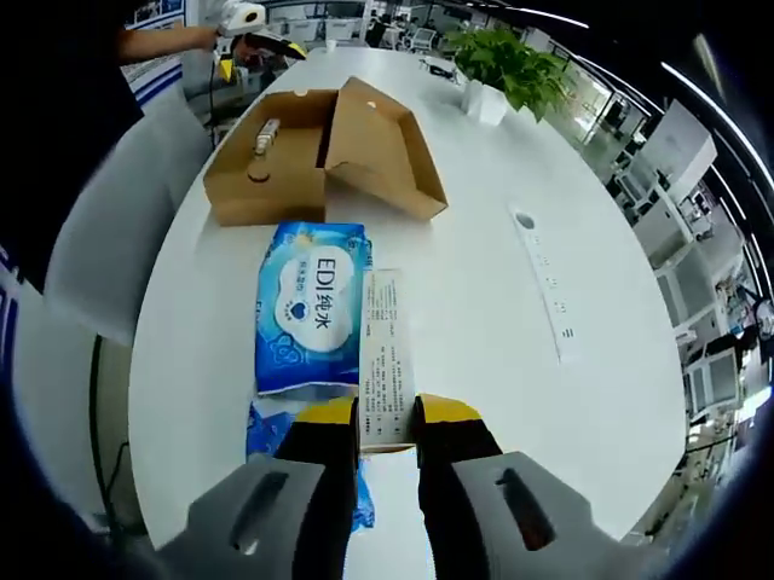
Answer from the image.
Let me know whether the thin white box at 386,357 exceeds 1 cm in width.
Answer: yes
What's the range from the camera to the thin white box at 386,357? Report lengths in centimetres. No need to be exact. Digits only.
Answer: 13
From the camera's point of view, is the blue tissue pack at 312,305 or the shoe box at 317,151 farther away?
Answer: shoe box
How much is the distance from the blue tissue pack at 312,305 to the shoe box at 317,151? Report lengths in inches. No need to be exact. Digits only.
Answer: 12
